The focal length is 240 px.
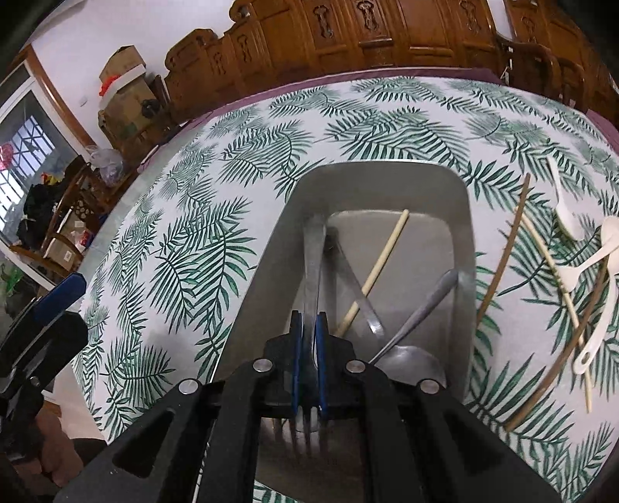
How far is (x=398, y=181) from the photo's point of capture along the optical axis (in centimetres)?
16.7

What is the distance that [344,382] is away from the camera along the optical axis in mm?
75

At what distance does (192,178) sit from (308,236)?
0.355 m

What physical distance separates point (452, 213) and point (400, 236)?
0.047 metres

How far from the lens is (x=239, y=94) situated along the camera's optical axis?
1164 mm

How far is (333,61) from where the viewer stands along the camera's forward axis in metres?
0.849

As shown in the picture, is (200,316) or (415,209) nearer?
(415,209)

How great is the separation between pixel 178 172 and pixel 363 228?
465 mm

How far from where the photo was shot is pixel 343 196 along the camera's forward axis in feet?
0.649

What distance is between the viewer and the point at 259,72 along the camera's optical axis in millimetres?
1015

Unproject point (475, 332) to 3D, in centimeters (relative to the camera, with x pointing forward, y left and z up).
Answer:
(12.3, -11.0, -4.7)

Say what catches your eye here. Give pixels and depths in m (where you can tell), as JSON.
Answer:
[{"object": "pale chopstick", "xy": [381, 259], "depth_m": 0.172}, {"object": "metal fork", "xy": [314, 263]}, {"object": "grey metal bin", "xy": [460, 217], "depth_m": 0.135}, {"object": "metal spoon", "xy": [414, 364], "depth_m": 0.124}]

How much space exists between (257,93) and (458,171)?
1362mm

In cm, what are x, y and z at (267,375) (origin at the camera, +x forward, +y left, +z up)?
(7.4, 1.4, -3.9)

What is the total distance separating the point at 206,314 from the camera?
0.208 m

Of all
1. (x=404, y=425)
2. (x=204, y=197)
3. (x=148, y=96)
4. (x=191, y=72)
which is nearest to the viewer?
(x=404, y=425)

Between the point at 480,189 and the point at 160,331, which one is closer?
the point at 480,189

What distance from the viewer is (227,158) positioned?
383mm
